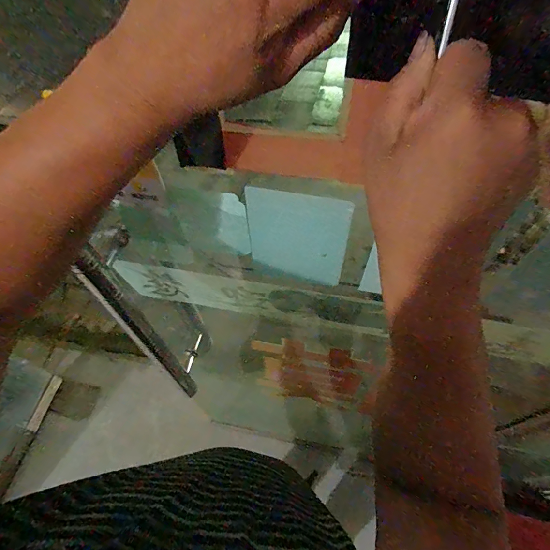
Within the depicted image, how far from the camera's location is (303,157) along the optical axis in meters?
0.317

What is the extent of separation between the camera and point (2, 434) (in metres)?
1.475

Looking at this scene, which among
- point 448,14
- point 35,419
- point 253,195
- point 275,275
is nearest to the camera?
point 448,14

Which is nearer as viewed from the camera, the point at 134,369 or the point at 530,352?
the point at 530,352

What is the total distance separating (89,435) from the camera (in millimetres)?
1564

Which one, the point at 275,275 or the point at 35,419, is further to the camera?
the point at 35,419

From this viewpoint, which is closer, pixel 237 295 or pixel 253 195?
pixel 253 195

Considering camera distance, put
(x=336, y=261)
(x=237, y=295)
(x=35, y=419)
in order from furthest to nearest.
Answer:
(x=35, y=419)
(x=237, y=295)
(x=336, y=261)

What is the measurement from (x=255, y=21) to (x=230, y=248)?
28.6 cm

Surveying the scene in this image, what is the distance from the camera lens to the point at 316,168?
32.2 cm

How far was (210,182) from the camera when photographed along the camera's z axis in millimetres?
352

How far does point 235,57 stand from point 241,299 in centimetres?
38.4

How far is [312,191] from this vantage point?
0.341 metres

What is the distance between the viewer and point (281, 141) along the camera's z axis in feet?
1.002

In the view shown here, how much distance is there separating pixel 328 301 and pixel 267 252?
12.0 centimetres

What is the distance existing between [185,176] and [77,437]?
1.654 meters

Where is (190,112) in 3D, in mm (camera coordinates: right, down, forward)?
(-51, -97, 217)

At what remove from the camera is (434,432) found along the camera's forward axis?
1.981ft

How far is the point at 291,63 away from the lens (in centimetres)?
20.7

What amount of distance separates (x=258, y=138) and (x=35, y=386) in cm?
173.7

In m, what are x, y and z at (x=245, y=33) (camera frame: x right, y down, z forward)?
(-0.015, -0.119, 0.180)

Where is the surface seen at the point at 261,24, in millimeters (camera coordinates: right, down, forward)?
(-6, -122, 177)

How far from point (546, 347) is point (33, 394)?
1.843 metres
